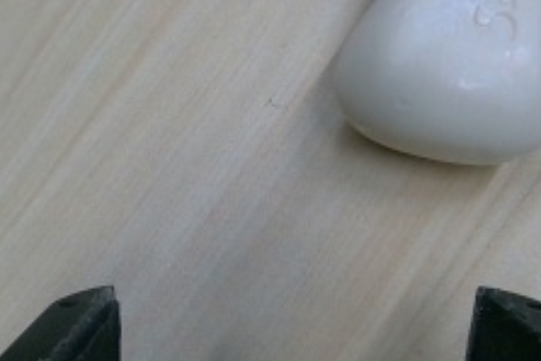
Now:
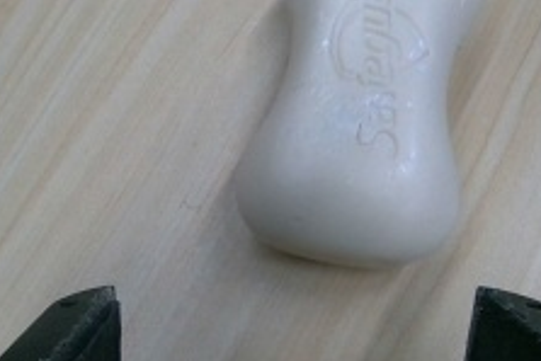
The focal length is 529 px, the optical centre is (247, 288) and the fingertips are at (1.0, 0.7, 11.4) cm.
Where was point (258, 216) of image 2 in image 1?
[358, 102]
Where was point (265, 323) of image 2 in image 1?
[351, 221]
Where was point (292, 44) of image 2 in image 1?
out of view
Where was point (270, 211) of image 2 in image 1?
[374, 94]
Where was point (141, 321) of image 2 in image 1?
[222, 215]
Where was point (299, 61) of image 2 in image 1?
out of view
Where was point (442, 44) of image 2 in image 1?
out of view
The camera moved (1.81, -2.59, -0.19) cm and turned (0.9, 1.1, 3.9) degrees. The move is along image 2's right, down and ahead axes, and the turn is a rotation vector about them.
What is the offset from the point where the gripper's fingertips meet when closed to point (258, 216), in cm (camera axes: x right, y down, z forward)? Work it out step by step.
Same point in image 1: (358, 102)
Lens distortion: small
With the camera's turn undone = (358, 102) rotated by (-0.9, -1.1, -3.9) degrees = (334, 105)
Parallax in y = 105 - 216 = -111 px
Pixels from centre = 105 - 288 = -183 px
Depth = (focal length * move down - pixels from centre * move ahead) / parallax = (529 * (-2.59) - (-183) * (-0.19)) / (-111) = (-1370.11 - 34.77) / (-111) = -1404.88 / (-111) = 12.7 cm
Right of the camera = (x - centre x) * depth / focal length = (258 - 247) * 12.7 / 529 = 0.3 cm
Down from the camera = (y - centre y) * depth / focal length = (216 - 288) * 12.7 / 529 = -1.7 cm
From the fingertips = (right, down, depth) - fingertips = (0.3, -1.7, 12.7) - (1.0, 0.7, 11.4) = (-0.7, -2.4, 1.3) cm
Would the fingertips close on that exact spot? no
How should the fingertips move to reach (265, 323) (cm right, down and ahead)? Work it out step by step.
Same point in image 1: (351, 221)
Lens distortion: small
With the camera's turn undone = (351, 221) rotated by (-0.9, -1.1, -3.9) degrees = (336, 223)
Parallax in y = 223 - 323 = -100 px
Pixels from centre = 223 - 288 = -65 px
Depth = (focal length * move down - pixels from centre * move ahead) / parallax = (529 * (-2.59) - (-65) * (-0.19)) / (-100) = (-1370.11 - 12.35) / (-100) = -1382.46 / (-100) = 13.8 cm
Right of the camera = (x - centre x) * depth / focal length = (265 - 247) * 13.8 / 529 = 0.5 cm
Down from the camera = (y - centre y) * depth / focal length = (323 - 288) * 13.8 / 529 = 0.9 cm
From the fingertips = (right, down, depth) - fingertips = (0.5, 0.9, 13.8) - (1.0, 0.7, 11.4) = (-0.5, 0.2, 2.4) cm
Would the fingertips close on that exact spot? no
